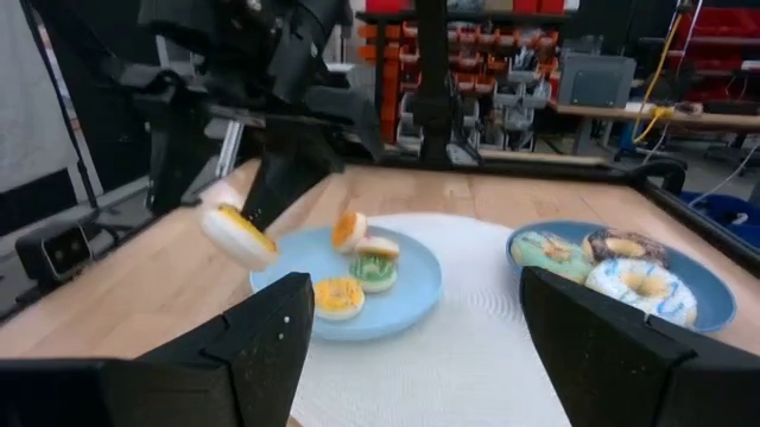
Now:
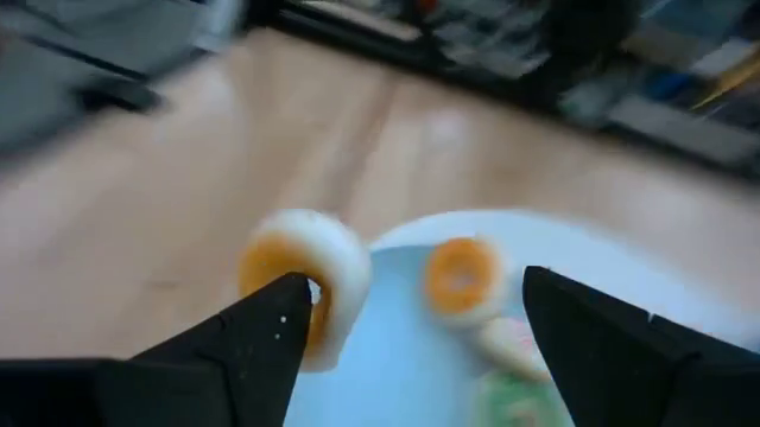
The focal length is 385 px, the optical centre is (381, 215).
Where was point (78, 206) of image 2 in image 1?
[175, 241]
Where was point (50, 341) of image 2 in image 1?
[174, 276]
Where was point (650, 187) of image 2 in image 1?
[513, 189]
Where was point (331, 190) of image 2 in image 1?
[295, 220]
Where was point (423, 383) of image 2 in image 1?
[330, 271]
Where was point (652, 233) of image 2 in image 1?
[501, 210]
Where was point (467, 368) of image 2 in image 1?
[352, 264]
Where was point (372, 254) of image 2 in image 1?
[307, 231]
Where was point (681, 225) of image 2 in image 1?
[527, 204]
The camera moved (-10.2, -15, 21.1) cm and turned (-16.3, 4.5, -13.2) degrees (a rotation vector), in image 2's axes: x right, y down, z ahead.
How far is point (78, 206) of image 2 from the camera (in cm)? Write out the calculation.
Match in image 1: (175, 241)
Lens distortion: small
Without the rotation = (175, 241) rotated by (16.3, -4.5, 13.2) degrees = (138, 73)
Shift in y = 73 − 206 = -133 px
Pixels from centre = 73 − 215 = -142 px
Depth = (focal length × move down − pixels from centre × move ahead) ÷ shift = (385 × (-15) − (-142) × 21.1) ÷ (-133) = (-5775 − (-2996.2)) ÷ (-133) = -2778.8 ÷ (-133) = 20.9 cm
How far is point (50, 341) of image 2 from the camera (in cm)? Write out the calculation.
Match in image 1: (174, 276)
Lens distortion: small
Without the rotation = (174, 276) rotated by (16.3, -4.5, 13.2) degrees = (134, 111)
Shift in y = 111 − 341 = -230 px
Pixels from centre = 111 − 215 = -104 px
Depth = (focal length × move down − pixels from centre × move ahead) ÷ shift = (385 × (-15) − (-104) × 21.1) ÷ (-230) = (-5775 − (-2194.4)) ÷ (-230) = -3580.6 ÷ (-230) = 15.6 cm
